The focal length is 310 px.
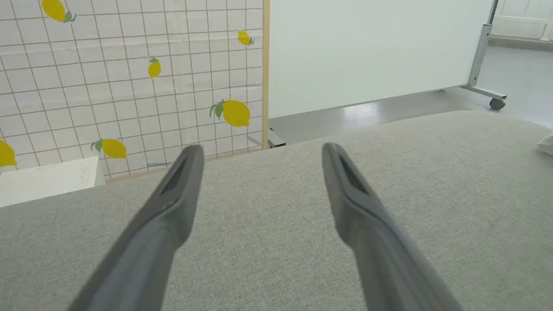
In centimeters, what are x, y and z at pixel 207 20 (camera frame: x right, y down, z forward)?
(-17.0, -33.2, 71.1)

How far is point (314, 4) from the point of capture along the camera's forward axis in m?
0.983

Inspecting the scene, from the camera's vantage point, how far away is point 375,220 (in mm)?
82

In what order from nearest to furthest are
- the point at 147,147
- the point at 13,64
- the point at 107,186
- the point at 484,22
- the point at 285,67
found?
the point at 107,186 < the point at 13,64 < the point at 147,147 < the point at 285,67 < the point at 484,22

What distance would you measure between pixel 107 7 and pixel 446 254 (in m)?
0.731

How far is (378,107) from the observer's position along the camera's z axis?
4.751ft

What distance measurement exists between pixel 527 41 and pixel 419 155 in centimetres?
318.0

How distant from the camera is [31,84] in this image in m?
0.612

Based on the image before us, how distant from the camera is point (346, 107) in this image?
1.325 meters

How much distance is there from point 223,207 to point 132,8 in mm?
583

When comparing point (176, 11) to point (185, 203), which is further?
point (176, 11)

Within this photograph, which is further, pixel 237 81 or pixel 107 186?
pixel 237 81

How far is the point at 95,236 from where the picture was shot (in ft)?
0.792

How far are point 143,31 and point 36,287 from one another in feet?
2.022

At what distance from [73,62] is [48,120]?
156mm

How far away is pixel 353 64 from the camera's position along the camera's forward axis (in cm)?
117.5

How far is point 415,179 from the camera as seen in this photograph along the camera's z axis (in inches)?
12.74

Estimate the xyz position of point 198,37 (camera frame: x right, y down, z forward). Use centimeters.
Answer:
(-19.3, -29.4, 72.1)

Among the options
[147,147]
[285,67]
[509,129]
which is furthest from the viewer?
[285,67]

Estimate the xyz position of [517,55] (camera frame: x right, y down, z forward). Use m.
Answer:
(1.840, -0.765, 2.351)

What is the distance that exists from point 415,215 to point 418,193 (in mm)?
37

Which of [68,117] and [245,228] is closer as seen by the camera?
[245,228]

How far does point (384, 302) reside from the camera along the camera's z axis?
68 millimetres
